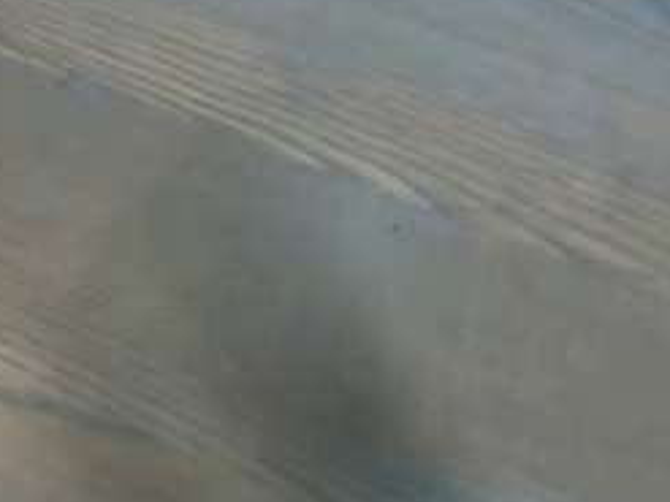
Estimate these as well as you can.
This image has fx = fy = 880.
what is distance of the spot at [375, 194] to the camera 473 millimetres
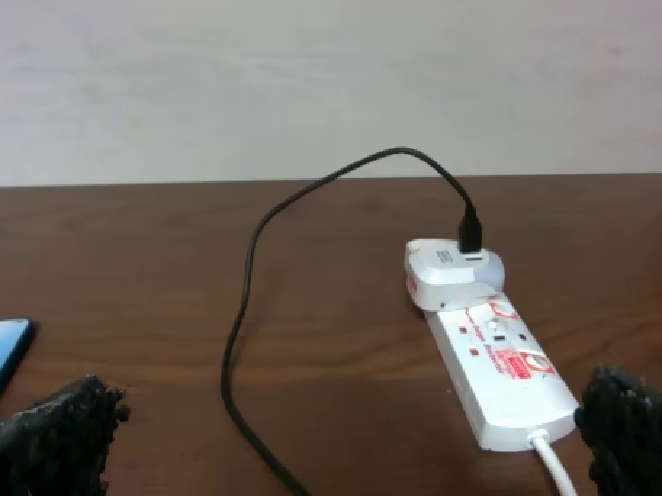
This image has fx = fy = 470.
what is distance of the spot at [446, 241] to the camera 377 millimetres
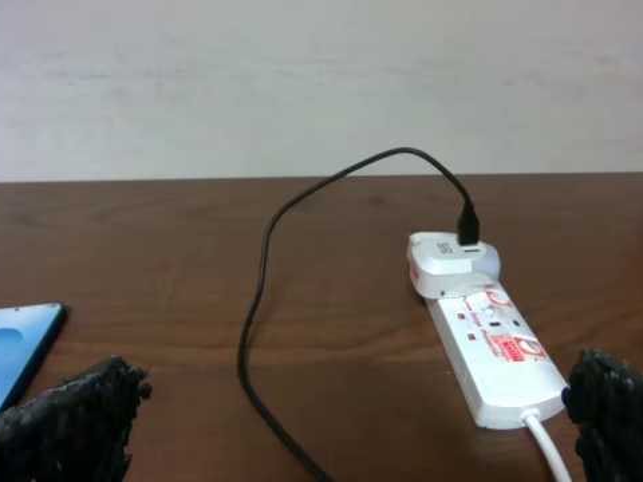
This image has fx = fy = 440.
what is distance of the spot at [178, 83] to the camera 541 millimetres
